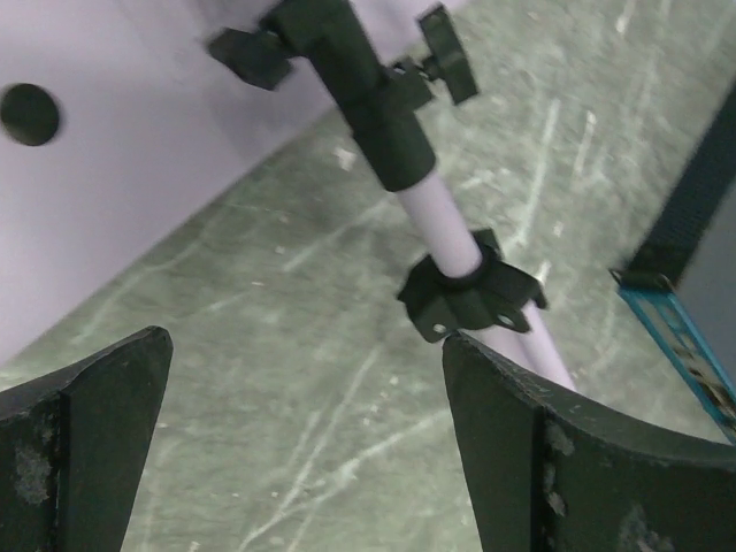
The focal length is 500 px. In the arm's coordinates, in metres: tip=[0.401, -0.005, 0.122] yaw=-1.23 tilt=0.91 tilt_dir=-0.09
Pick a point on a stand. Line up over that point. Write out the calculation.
Stand: pixel (469, 293)
Going straight down, the gripper lands at: (207, 297)
Offset right in the image ≈ 0.097 m
Offset up in the image ≈ 0.006 m
Image right, in the arm's axes = (cos(yaw), sin(yaw)) = (cos(-1.23), sin(-1.23)) = (0.334, -0.942)
Image up, in the arm's axes = (-sin(yaw), cos(yaw)) = (0.942, 0.334)
Move = offset right · image right + offset up · image up = 0.097 · (0.334, -0.942) + 0.006 · (0.942, 0.334) = (0.038, -0.089) m
Target = tip + move = (0.401, -0.005) + (0.038, -0.089) = (0.439, -0.094) m
Length of the move = √(0.038² + (-0.089)²) = 0.097 m
Lined up to begin with (within 0.02 m)? 0.097 ≥ 0.02, so no
